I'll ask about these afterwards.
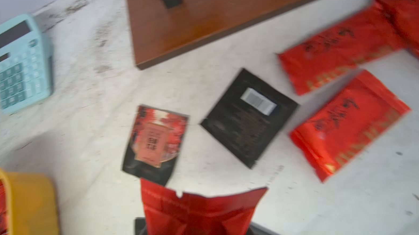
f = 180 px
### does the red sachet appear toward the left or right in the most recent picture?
right

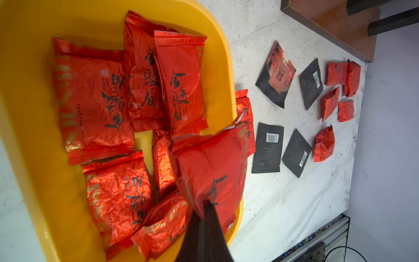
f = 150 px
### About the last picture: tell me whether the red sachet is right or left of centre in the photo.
left

